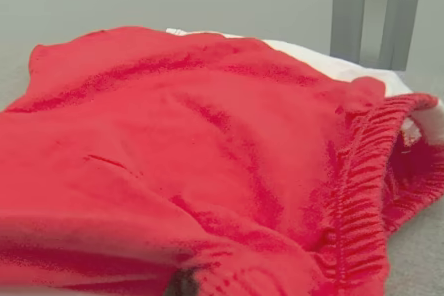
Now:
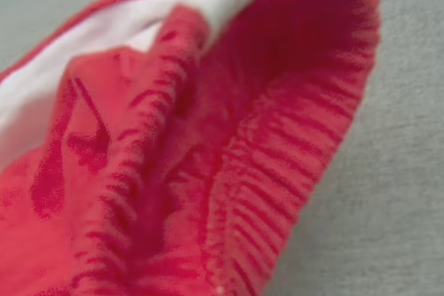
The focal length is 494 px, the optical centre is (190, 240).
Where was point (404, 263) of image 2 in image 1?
out of view
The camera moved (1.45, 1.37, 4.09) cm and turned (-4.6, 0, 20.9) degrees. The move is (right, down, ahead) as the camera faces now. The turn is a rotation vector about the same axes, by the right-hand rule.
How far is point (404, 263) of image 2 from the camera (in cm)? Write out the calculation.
Match in image 1: out of view, so can't triangulate
Depth by eye ≈ 10.6 cm
